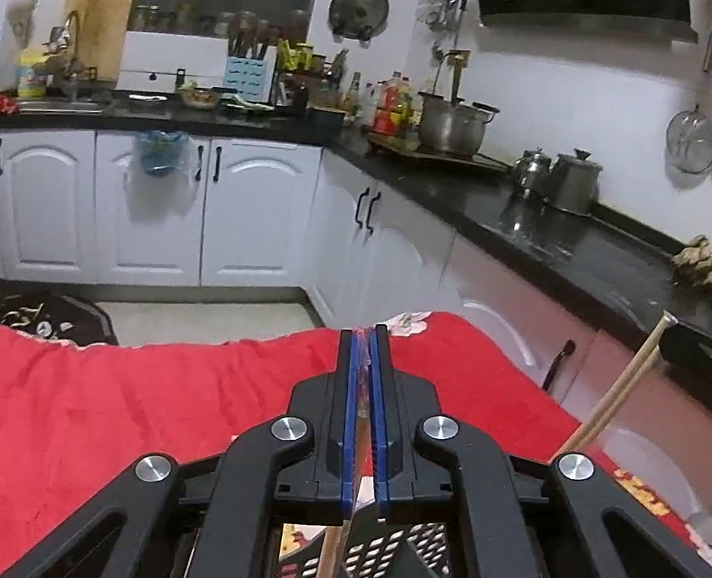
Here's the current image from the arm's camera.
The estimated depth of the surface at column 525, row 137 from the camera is 136.1 cm.
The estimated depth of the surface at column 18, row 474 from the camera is 28.9 cm.
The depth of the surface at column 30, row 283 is 132.9 cm.
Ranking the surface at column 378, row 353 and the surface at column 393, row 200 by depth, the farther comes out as the surface at column 393, row 200.
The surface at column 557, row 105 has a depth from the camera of 121.5 cm.
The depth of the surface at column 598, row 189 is 111.0 cm.
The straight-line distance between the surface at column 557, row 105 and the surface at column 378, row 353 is 142.5 cm.
